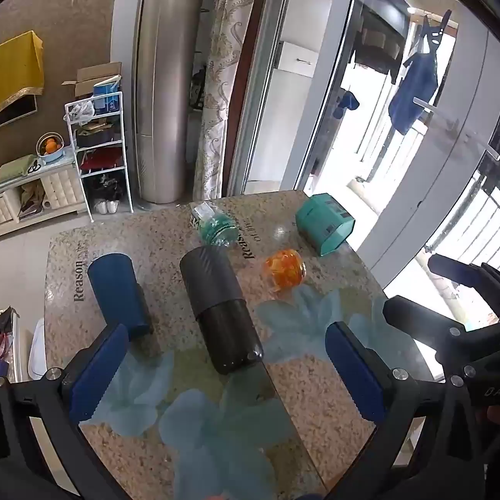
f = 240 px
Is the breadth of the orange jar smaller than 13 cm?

yes

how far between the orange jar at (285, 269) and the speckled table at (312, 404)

21.3 cm

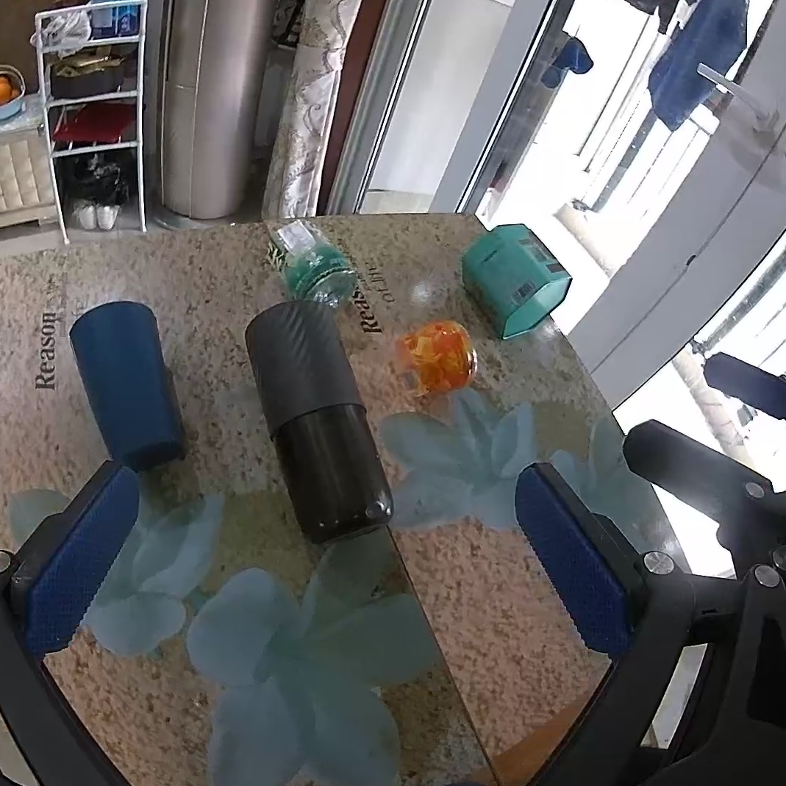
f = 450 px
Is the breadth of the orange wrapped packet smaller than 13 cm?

yes

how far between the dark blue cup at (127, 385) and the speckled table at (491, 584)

31.9 cm

